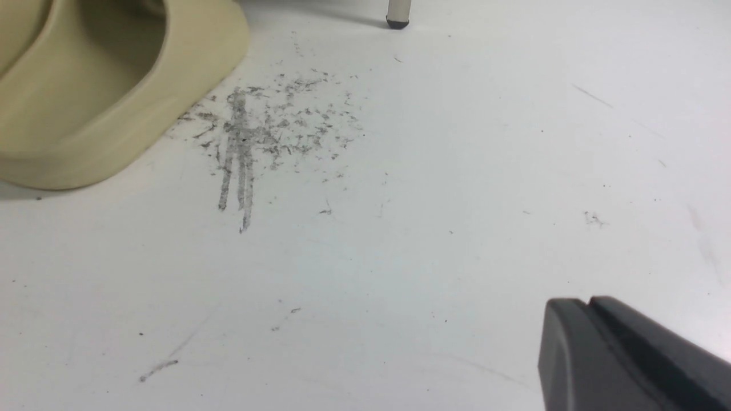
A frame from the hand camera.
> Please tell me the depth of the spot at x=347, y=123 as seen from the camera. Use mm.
It's about 367 millimetres away.
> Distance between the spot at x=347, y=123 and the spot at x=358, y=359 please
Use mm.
Straight line: 186 millimetres.
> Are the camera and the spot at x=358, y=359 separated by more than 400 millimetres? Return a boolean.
false
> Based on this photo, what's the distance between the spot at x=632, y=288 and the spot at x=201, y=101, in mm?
approx 302 millimetres
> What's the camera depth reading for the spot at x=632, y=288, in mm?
Looks like 278 millimetres.
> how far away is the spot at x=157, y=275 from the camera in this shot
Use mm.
Its depth is about 260 millimetres.
